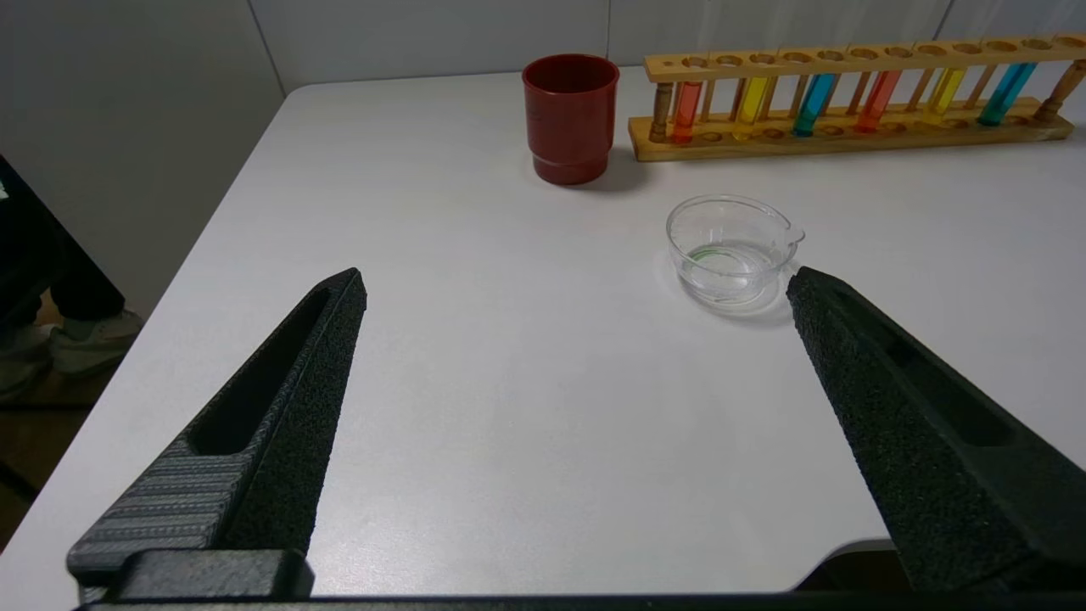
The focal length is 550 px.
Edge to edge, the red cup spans 0.073m.
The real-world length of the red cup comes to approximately 0.113m.
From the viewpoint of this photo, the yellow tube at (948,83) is 0.469m away.
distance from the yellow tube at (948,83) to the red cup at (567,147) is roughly 0.335m
